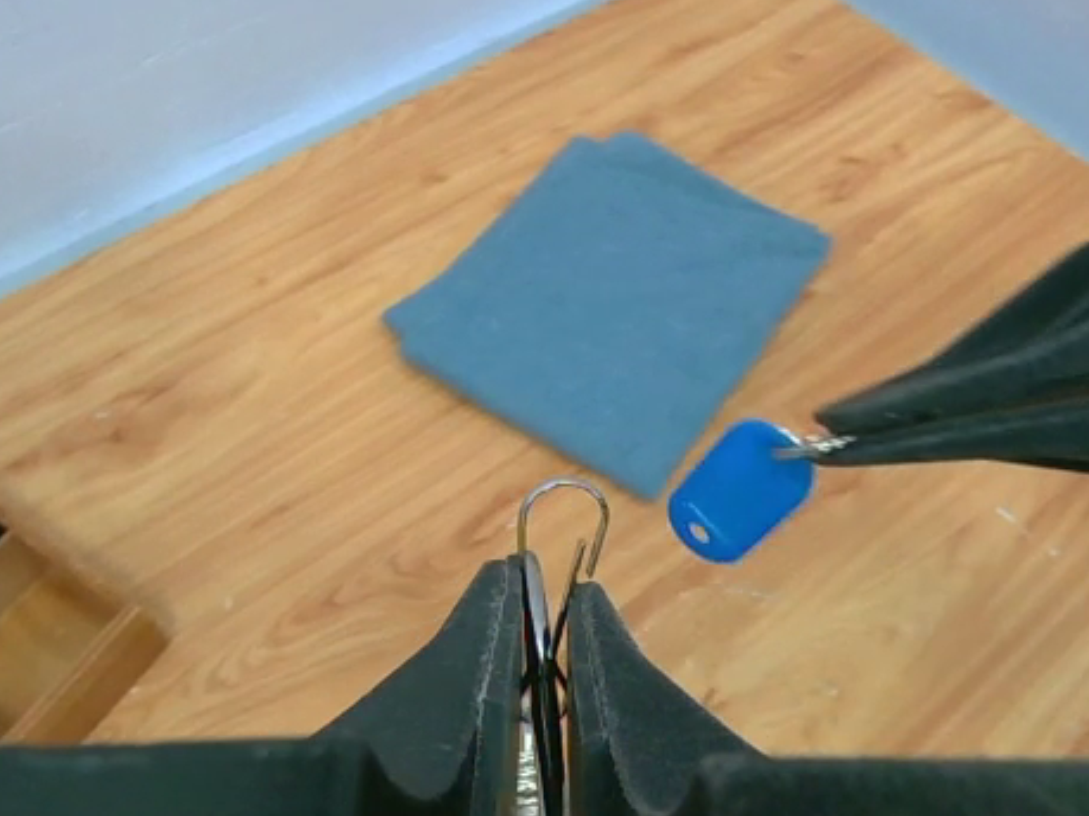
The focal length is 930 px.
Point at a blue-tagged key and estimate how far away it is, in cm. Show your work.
Pixel: (753, 480)
Edge pixels: (716, 443), (786, 514)
Size in the image = √((786 − 716)² + (514 − 443)²) = 100 px
True size ≈ 2.0 cm
Distance = focal length × true size / size in the image = 930 × 2.0 / 100 = 18.6 cm
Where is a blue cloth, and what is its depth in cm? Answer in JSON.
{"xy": [632, 285], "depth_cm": 60.7}
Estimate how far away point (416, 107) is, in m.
0.718
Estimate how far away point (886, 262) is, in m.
0.639
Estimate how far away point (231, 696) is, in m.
0.487
